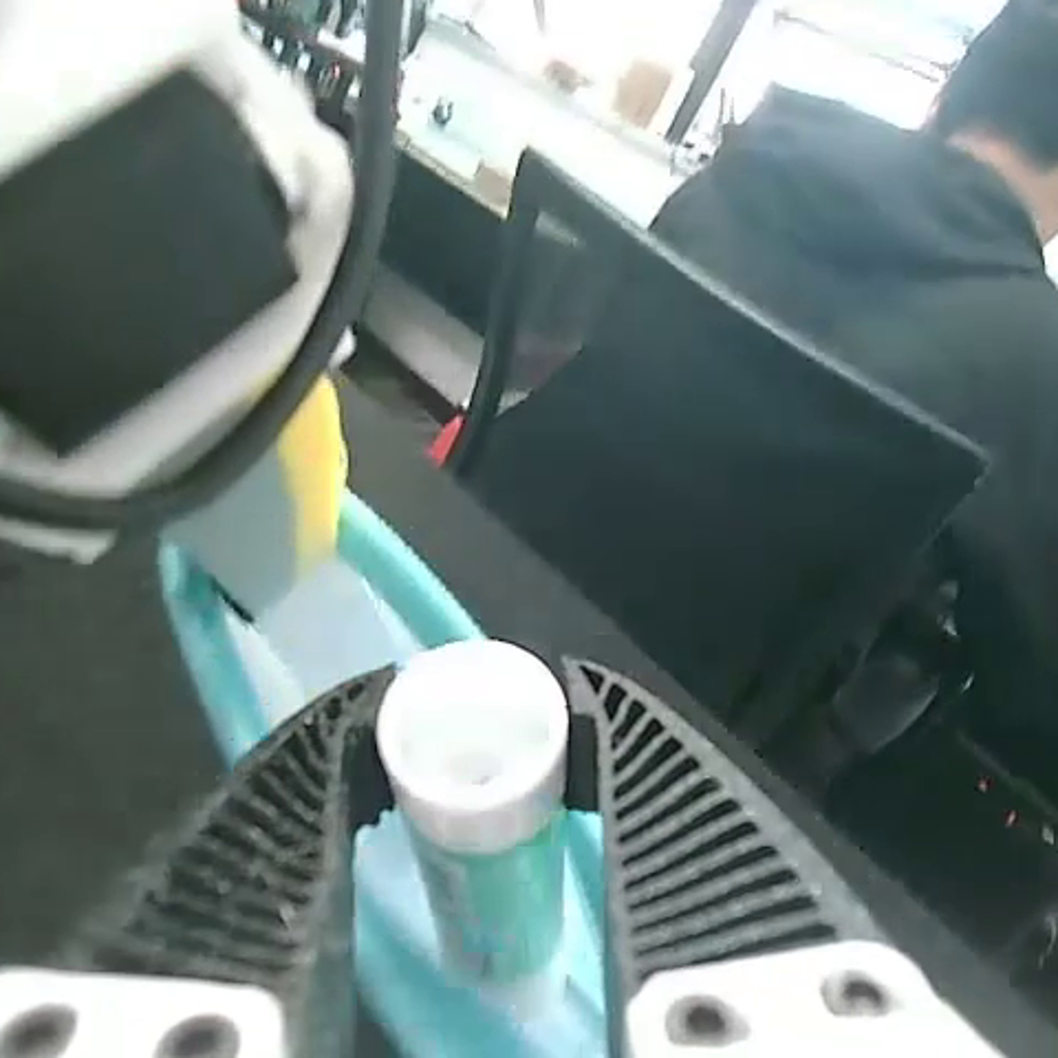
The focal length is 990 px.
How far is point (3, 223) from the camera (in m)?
0.092
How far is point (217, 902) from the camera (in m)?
0.089
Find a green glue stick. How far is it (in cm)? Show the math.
Location: (481, 847)
Edges: (406, 830), (563, 830)
Size in pixels = 563 - 406 = 157 px
True size ≈ 2.1 cm
Distance = focal length * true size / size in pixels = 990 * 2.1 / 157 = 13.2 cm
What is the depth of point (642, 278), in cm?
74.1
